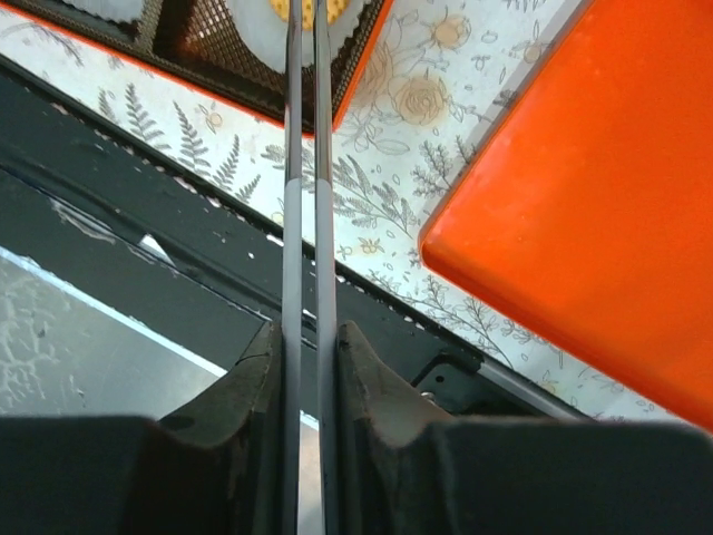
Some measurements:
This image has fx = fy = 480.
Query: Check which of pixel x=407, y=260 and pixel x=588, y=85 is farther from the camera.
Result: pixel x=407, y=260
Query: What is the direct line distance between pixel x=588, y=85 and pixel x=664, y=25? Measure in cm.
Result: 4 centimeters
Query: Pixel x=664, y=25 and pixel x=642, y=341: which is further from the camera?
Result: pixel x=642, y=341
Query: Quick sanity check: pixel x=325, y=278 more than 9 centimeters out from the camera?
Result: yes
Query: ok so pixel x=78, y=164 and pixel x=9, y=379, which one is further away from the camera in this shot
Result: pixel x=9, y=379
